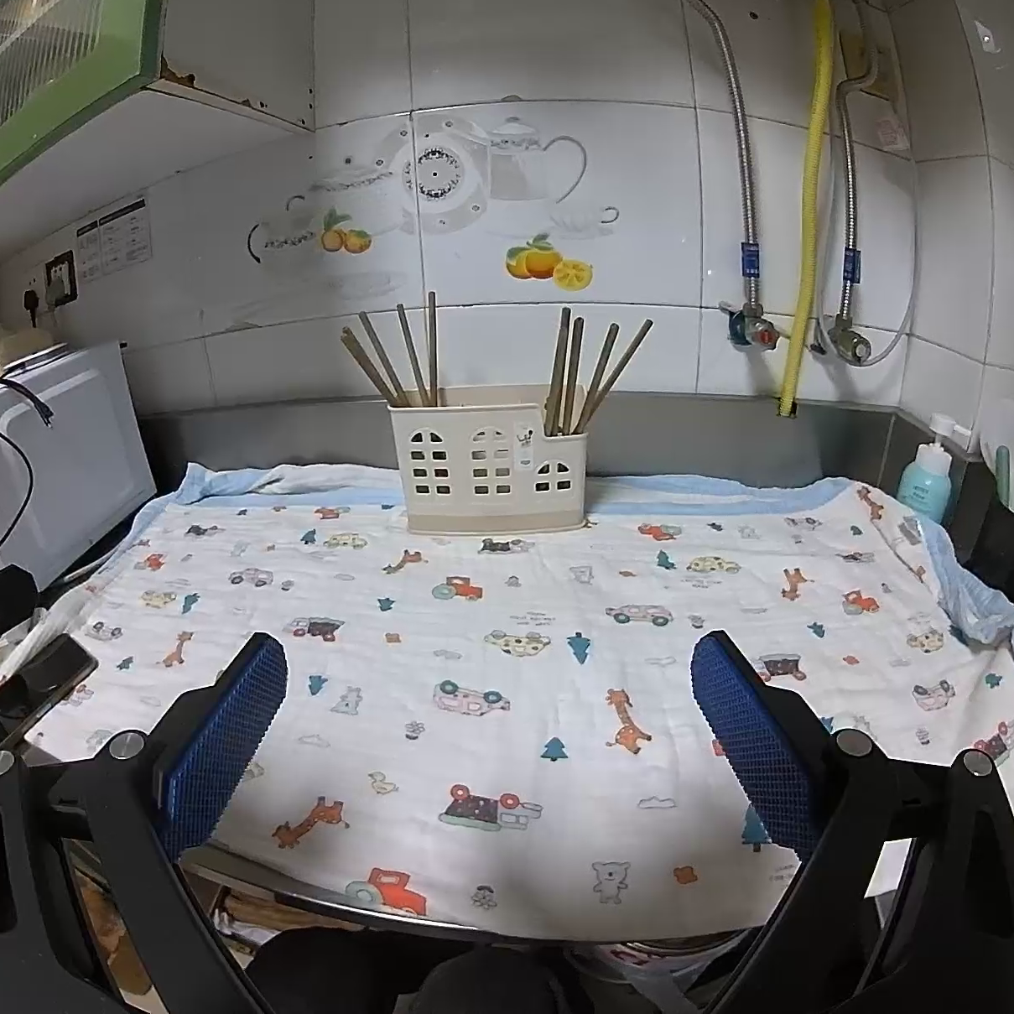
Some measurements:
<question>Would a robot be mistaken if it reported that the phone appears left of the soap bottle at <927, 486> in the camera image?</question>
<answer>no</answer>
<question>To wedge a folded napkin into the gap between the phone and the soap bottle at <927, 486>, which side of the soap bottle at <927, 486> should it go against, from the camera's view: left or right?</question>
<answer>left</answer>
